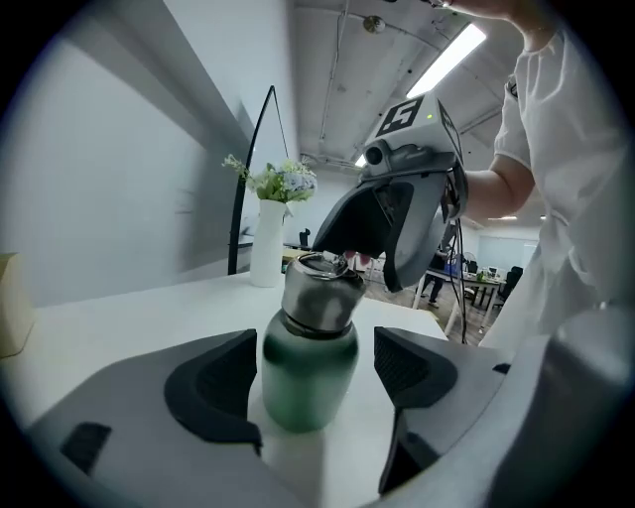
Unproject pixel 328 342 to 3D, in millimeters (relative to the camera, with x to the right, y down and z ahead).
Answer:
(6, 51, 79)

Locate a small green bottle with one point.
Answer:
(308, 382)

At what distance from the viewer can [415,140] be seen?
0.306 ft

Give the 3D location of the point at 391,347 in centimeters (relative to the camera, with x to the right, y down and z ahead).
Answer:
(3.7, 4.8, 6.5)

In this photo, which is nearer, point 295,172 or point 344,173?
point 295,172

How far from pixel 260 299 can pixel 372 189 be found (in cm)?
32.2

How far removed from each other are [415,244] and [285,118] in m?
2.502

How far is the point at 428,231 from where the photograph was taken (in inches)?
2.85

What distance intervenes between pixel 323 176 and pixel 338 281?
18.951 ft

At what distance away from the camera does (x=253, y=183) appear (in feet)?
1.255

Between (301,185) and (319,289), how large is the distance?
334mm

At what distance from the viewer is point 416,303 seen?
8.072 feet

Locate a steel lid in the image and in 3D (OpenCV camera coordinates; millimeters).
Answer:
(319, 294), at (1, 25, 90)

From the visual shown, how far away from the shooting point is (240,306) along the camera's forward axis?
0.283m

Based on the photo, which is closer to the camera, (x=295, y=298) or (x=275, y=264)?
(x=295, y=298)

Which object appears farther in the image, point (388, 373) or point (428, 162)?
point (428, 162)

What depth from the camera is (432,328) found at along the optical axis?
288 millimetres

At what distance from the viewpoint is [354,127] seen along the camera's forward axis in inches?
109.99

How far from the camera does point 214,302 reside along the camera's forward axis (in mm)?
272
